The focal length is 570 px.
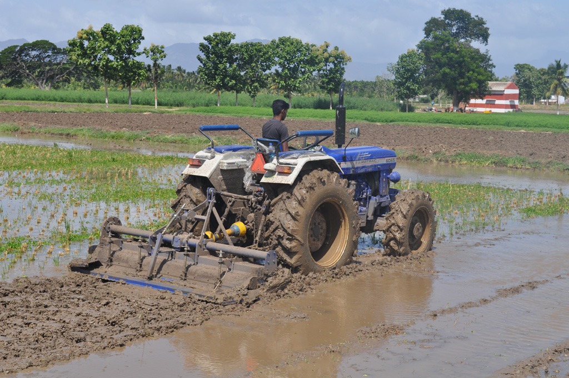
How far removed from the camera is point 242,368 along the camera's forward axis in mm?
4578

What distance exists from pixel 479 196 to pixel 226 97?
53.1 meters

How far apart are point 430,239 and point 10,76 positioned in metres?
80.1

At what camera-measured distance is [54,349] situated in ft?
15.4

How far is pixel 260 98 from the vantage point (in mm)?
65500

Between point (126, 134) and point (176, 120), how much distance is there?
806 centimetres

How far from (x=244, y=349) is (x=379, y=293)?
2397mm

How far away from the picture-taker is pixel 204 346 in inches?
196

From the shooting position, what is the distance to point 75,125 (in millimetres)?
31422

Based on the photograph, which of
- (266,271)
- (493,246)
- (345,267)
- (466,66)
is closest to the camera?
(266,271)

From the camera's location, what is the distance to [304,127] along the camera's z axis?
111 feet

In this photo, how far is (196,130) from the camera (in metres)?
30.5

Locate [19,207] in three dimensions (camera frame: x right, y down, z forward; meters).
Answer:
(-4.89, 0.34, 10.60)

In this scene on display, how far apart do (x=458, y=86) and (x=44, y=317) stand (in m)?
67.5

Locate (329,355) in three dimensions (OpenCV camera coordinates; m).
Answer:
(0.38, 1.42, 4.89)

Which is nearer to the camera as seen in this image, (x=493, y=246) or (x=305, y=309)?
(x=305, y=309)

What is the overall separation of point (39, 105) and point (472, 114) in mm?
35317

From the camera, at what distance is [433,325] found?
5809 mm

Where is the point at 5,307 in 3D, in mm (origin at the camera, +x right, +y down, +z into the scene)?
(-2745, 1164, 5648)

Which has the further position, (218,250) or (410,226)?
(410,226)

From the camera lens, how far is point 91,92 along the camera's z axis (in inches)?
2438

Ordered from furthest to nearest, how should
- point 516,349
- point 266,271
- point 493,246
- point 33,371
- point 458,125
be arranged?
point 458,125, point 493,246, point 266,271, point 516,349, point 33,371

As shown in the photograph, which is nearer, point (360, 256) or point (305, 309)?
point (305, 309)
